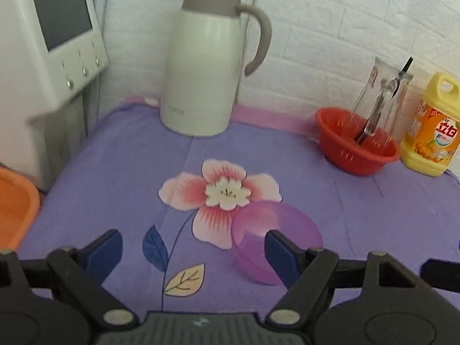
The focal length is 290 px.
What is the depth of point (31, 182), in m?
0.43
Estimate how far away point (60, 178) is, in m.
0.36
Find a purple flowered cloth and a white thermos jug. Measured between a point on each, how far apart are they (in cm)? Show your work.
Purple flowered cloth: at (385, 209), depth ≈ 40.8 cm
White thermos jug: at (203, 64), depth ≈ 42.2 cm
Difference across the image ≈ 38.4 cm
Depth difference = 42.2 - 40.8 = 1.4 cm
Straight-line distance = √(difference across the image² + depth difference²) = √(38.4² + 1.4²) = 38.4 cm
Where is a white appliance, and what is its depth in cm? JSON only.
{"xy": [0, 64], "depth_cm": 32.2}
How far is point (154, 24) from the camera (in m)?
0.51
